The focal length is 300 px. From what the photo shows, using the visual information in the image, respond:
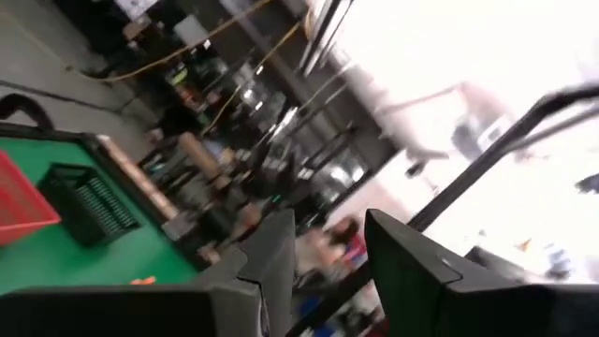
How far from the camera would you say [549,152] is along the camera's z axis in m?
2.320

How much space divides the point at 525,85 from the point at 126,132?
4.080m

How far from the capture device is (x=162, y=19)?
13.917 ft

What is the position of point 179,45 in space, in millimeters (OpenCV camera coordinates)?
(-1746, -1787, 4273)

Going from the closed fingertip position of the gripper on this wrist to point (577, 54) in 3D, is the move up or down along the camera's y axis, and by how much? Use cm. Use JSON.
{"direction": "up", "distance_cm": 70.7}

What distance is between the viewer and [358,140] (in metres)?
4.304

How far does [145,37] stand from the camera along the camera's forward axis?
168.45 inches

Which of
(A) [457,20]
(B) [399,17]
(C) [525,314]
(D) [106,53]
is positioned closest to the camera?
(C) [525,314]

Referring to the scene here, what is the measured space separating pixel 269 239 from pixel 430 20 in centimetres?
292.6

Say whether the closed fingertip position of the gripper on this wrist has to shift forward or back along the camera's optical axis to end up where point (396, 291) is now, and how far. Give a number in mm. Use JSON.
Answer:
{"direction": "back", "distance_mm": 30}

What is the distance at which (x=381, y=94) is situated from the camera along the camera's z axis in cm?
382.5

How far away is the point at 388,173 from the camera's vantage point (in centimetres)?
420.6

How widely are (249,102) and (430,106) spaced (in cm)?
238.3

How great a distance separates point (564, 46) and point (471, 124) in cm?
112.5

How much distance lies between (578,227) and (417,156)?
183.1 centimetres

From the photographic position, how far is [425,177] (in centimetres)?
412.0

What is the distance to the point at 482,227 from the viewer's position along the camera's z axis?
3.210 metres

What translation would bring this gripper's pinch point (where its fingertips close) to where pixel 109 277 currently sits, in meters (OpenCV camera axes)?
(-0.325, 0.153, 0.379)

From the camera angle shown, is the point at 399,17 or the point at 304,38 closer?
the point at 399,17

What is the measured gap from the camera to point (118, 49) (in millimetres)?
4537

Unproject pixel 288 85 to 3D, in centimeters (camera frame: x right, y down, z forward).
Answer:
(-19.4, -121.0, 427.6)

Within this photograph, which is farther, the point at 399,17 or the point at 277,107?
the point at 277,107

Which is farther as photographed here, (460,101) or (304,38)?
(304,38)

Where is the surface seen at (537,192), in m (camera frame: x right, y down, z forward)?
(2.018, 0.178, 2.578)

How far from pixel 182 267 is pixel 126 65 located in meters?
4.711

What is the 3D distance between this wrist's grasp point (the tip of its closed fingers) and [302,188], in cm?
56.7

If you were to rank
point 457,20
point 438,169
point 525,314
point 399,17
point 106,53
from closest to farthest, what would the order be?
point 525,314 → point 457,20 → point 399,17 → point 438,169 → point 106,53
